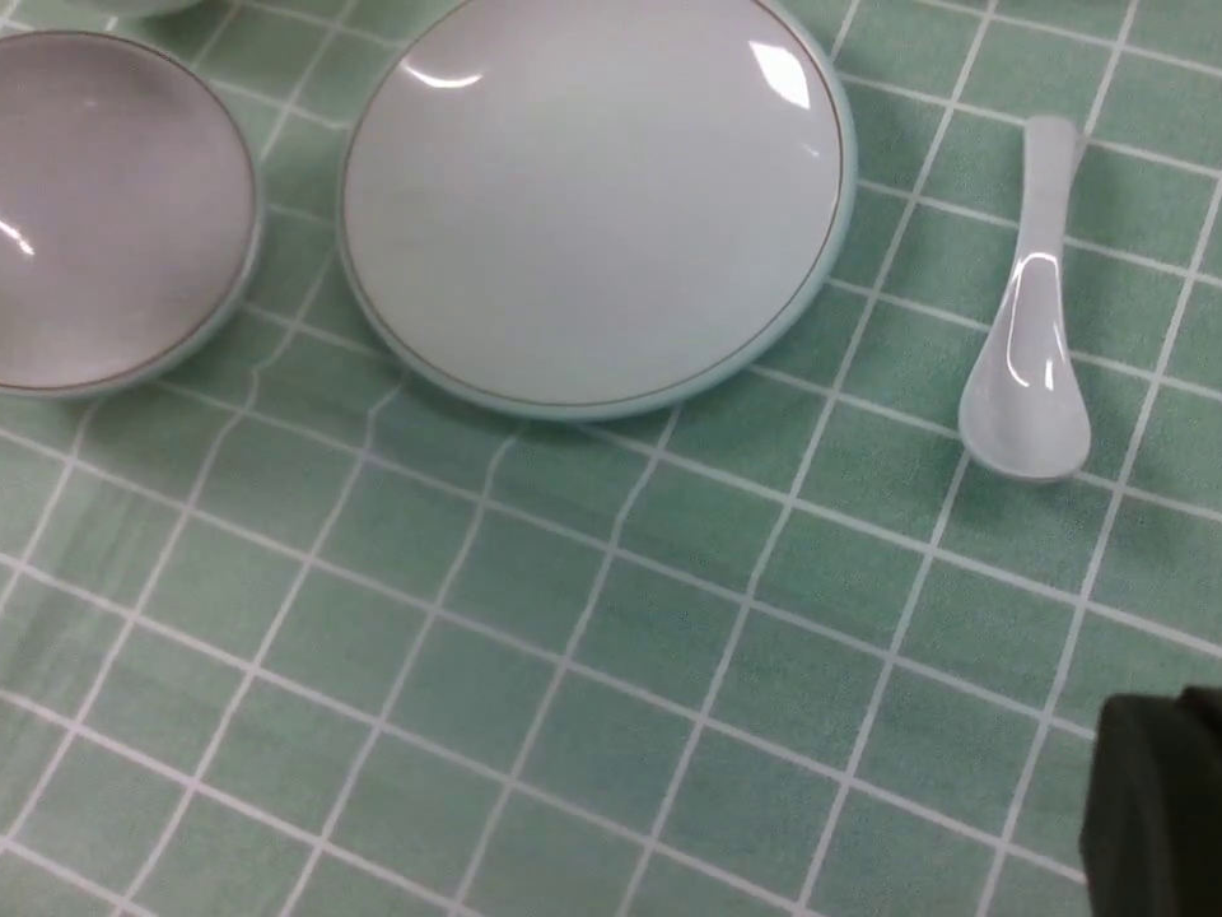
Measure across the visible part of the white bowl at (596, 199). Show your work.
True size ~ 17.8 cm
Edge pixels: (343, 209), (850, 209)
Apparent size = 850 - 343 = 507 px
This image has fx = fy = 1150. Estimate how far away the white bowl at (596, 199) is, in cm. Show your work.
Distance = focal length * true size / apparent size = 1150 * 17.8 / 507 = 40.4 cm
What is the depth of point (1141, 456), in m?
0.367
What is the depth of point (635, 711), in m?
0.360
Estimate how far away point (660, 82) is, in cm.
41.9
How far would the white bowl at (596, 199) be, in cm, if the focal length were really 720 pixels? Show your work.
Distance = focal length * true size / apparent size = 720 * 17.8 / 507 = 25.3 cm
